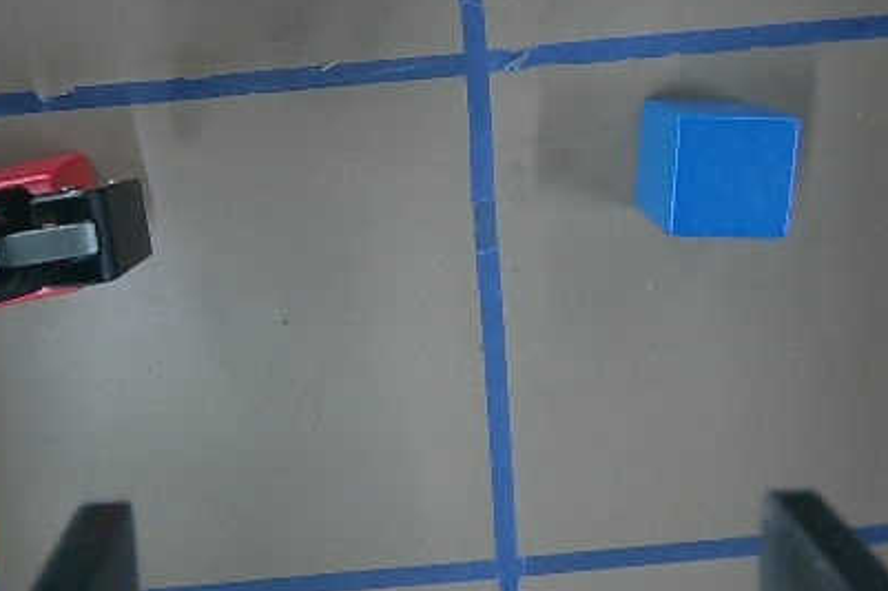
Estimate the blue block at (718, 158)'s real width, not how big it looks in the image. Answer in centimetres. 6.2 centimetres
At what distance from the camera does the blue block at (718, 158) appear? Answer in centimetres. 40.2 centimetres
